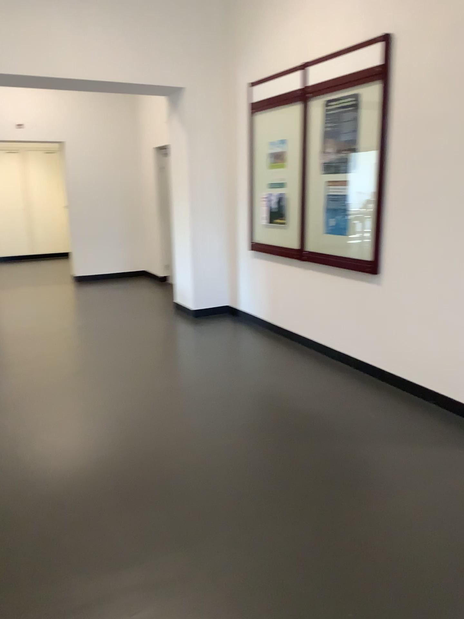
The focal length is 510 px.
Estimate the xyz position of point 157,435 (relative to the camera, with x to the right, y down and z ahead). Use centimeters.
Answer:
(-45, 76, 305)

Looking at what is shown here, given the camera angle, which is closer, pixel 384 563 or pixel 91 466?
pixel 384 563

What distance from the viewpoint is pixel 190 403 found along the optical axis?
349 cm

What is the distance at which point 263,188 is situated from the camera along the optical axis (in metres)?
4.89

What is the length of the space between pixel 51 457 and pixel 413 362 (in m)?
2.39

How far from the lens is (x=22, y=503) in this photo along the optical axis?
243cm

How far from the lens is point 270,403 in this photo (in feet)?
11.4

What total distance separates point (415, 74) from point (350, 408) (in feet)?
7.10

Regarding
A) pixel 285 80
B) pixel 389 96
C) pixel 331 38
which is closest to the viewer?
pixel 389 96

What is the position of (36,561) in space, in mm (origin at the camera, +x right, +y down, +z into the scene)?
(-785, 1010, 2047)

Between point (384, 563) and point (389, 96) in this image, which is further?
point (389, 96)

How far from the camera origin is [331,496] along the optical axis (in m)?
2.43

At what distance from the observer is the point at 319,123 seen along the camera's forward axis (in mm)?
4082

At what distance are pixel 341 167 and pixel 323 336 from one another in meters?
1.40

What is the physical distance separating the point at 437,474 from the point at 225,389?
1.59 metres

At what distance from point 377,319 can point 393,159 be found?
3.74 ft

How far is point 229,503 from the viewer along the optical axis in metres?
2.39

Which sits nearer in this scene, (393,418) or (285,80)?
(393,418)

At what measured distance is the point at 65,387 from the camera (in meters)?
3.82

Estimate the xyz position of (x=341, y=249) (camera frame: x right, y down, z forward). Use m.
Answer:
(0.85, -0.46, 4.05)

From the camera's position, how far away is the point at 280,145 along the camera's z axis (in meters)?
4.57

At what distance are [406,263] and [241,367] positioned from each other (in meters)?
1.53

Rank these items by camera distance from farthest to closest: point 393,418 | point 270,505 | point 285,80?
point 285,80 → point 393,418 → point 270,505
